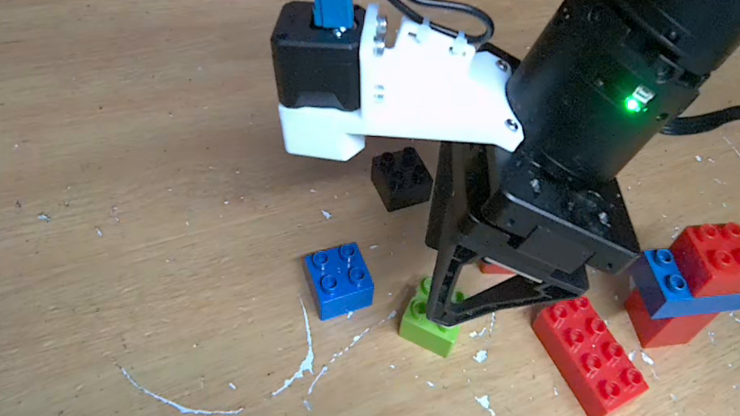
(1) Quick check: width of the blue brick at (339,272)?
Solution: 0.033 m
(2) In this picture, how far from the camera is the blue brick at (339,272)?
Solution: 0.307 m
